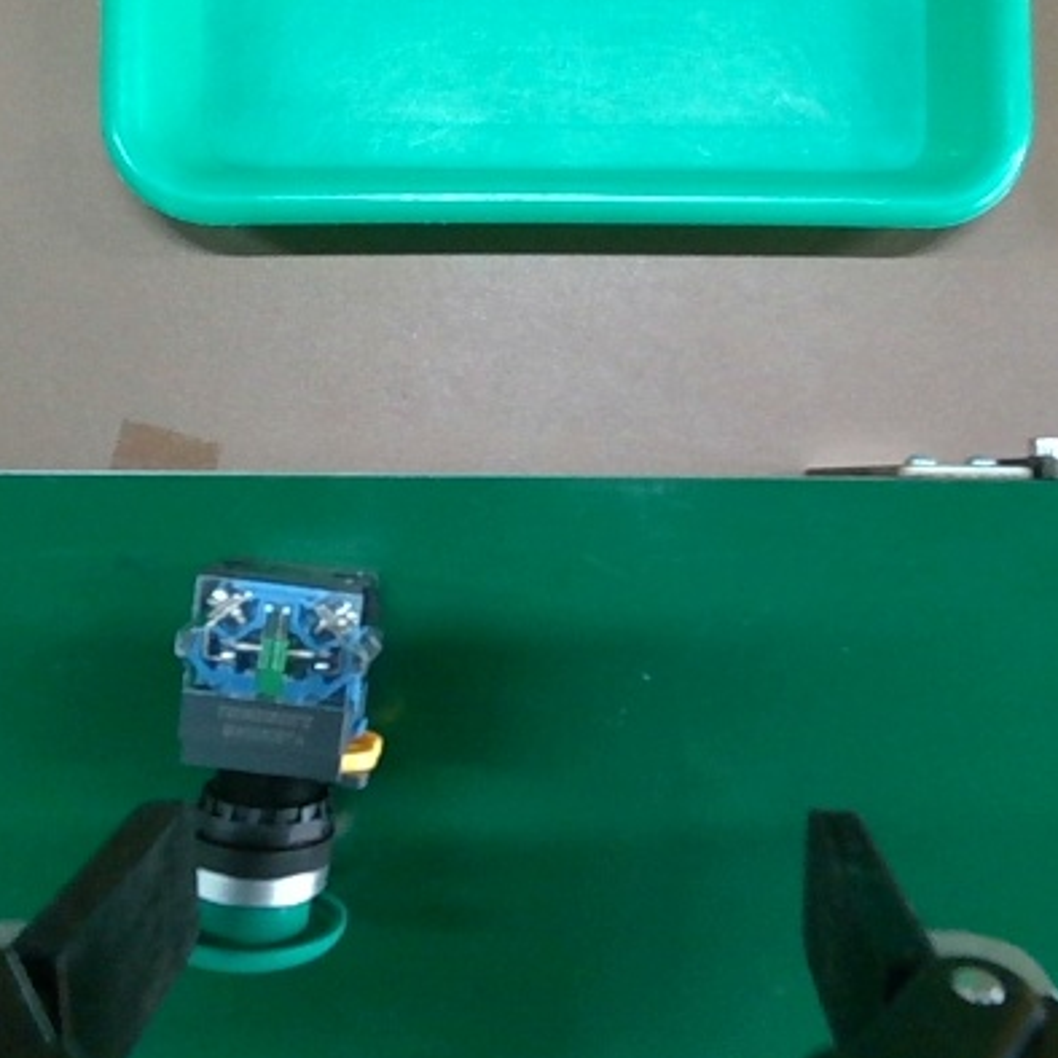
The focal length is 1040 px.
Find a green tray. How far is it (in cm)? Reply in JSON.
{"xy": [712, 17], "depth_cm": 30.5}
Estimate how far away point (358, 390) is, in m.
0.301
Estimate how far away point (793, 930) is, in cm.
23.4
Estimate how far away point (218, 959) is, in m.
0.199
